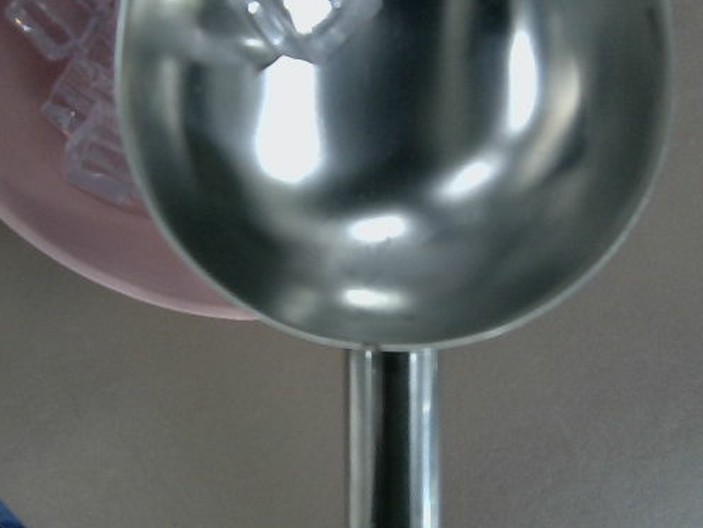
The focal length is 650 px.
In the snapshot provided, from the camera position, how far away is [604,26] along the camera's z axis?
0.394 ft

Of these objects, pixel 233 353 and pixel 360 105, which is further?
pixel 233 353

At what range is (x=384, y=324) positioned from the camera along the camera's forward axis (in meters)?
0.119

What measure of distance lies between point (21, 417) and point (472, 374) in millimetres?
203

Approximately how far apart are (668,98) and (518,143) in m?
0.028

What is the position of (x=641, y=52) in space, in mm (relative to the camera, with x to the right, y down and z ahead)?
(52, -38, 119)

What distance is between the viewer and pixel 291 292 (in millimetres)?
127

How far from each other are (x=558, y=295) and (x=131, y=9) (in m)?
0.101

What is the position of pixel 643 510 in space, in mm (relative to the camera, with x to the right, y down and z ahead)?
(148, 126, 338)

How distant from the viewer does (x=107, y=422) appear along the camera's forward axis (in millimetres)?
288

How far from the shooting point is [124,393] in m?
0.286

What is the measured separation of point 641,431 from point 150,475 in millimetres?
238

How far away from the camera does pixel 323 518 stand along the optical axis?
1.026 ft

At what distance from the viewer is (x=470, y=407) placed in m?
0.312

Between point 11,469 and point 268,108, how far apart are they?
0.235 m

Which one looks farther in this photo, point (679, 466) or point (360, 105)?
point (679, 466)

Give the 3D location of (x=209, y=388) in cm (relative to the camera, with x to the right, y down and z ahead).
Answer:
(-6.4, 5.6, 29.1)

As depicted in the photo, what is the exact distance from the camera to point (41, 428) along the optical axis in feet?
0.932

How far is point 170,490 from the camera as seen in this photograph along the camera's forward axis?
29.9cm

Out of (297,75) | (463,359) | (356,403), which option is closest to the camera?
(356,403)

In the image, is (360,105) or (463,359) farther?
(463,359)

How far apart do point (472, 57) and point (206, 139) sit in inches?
2.23

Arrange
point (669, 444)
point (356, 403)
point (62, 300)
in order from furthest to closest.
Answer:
point (669, 444), point (62, 300), point (356, 403)
